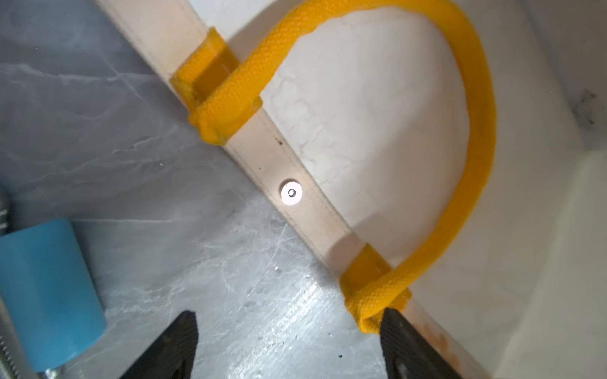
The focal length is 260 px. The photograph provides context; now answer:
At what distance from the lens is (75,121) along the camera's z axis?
128mm

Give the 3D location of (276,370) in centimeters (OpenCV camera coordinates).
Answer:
(-1.8, 11.1, 17.2)

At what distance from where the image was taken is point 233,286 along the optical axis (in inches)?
6.28

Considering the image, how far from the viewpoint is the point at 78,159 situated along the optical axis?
13.0cm

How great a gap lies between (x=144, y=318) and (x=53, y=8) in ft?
0.530

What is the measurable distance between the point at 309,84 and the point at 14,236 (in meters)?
0.153

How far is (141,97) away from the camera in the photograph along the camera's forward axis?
13.7cm

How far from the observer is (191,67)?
0.402 ft

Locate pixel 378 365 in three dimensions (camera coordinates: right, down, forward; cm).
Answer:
(5.5, 12.2, 19.8)

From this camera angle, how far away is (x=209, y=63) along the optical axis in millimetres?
123

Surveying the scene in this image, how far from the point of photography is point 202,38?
122 mm

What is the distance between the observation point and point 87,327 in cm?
11.8

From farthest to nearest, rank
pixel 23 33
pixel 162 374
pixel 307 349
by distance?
1. pixel 307 349
2. pixel 23 33
3. pixel 162 374

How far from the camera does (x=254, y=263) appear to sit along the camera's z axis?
0.534 feet

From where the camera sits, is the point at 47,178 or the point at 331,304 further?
the point at 331,304

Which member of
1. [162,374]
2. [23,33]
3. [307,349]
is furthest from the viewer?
[307,349]

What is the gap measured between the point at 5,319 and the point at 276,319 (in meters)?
0.136

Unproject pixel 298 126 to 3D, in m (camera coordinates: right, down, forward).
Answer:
(-0.003, -0.037, 0.157)

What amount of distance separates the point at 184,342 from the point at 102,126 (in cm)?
11.6

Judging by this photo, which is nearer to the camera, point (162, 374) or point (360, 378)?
point (162, 374)

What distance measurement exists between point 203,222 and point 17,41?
12.5 cm

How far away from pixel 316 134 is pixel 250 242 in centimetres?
7.6

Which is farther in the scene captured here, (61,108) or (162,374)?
(61,108)
